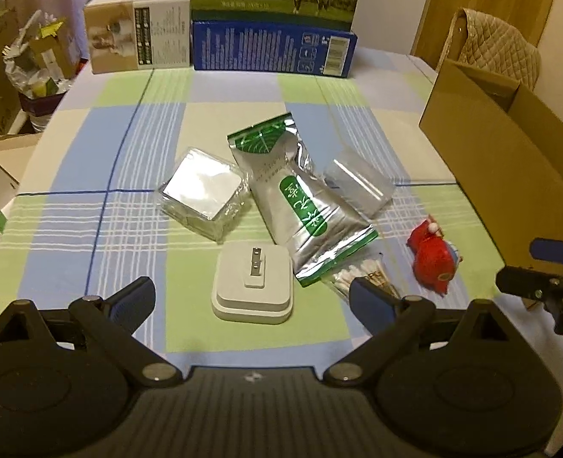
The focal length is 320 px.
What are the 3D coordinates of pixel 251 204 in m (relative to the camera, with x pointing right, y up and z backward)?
(-0.031, 0.026, -0.327)

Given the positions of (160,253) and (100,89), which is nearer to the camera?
(160,253)

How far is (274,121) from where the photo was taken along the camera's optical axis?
35.6 centimetres

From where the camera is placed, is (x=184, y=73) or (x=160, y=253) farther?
(x=184, y=73)

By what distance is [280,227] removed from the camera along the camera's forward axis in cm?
29.2

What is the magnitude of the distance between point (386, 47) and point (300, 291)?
865 mm

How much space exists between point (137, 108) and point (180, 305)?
0.300 metres

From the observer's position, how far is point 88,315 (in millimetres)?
79

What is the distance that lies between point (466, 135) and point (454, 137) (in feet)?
0.081

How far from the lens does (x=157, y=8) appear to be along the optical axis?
0.380 m

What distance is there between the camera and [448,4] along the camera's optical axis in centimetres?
57.4

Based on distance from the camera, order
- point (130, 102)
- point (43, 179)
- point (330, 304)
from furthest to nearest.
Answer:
point (130, 102) > point (43, 179) > point (330, 304)

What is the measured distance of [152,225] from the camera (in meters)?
0.289

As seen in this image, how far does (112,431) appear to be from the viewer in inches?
1.62

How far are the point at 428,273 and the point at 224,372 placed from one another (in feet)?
0.847

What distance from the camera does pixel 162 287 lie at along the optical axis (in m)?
0.254

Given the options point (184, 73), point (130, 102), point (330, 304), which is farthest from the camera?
point (184, 73)

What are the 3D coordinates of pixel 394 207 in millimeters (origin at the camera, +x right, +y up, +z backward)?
(131, 23, -353)

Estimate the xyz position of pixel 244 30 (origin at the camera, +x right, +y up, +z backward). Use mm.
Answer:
(-54, 315, -435)

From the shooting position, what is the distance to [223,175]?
29.7cm

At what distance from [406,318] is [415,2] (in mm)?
882

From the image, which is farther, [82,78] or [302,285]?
[82,78]

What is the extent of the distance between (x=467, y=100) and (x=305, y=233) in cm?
29.5
